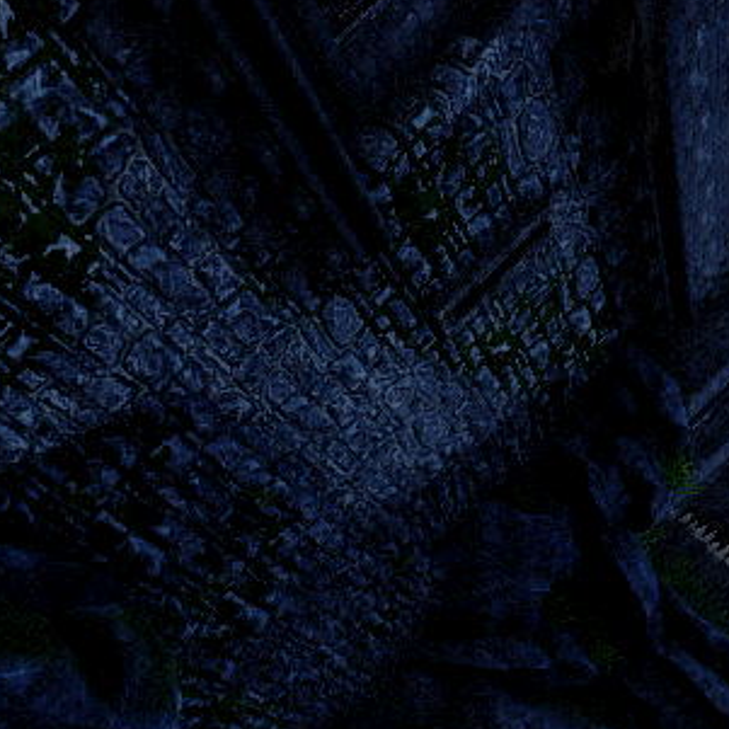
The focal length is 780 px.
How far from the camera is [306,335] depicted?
34.0 ft

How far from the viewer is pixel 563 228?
41.5 ft

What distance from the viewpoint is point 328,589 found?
13.5m

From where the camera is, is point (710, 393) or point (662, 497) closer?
point (662, 497)

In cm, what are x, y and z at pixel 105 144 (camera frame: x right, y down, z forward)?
(-250, -209, 729)

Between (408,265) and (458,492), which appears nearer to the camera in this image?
(408,265)

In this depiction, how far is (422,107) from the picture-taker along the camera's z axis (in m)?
9.51

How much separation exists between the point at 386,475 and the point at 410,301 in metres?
3.49

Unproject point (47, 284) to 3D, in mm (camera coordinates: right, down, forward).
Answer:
(-3261, -810, 7606)

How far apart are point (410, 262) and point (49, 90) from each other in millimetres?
5469

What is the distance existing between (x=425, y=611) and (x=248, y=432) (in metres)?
7.25

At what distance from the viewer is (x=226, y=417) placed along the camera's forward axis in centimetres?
1021

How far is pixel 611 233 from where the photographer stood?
13543mm

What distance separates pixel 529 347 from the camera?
548 inches

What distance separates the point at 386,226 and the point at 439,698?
37.5 ft

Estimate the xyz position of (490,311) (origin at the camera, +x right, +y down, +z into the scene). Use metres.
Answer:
(1.86, -0.77, 12.65)

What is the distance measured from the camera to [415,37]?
31.1 feet

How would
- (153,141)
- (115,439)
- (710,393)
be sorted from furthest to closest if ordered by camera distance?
(710,393) > (115,439) > (153,141)

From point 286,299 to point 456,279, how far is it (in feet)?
9.69

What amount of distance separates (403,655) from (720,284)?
950cm

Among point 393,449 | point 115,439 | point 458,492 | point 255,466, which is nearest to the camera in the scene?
point 115,439

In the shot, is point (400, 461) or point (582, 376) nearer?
point (400, 461)

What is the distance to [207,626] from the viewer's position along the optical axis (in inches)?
446
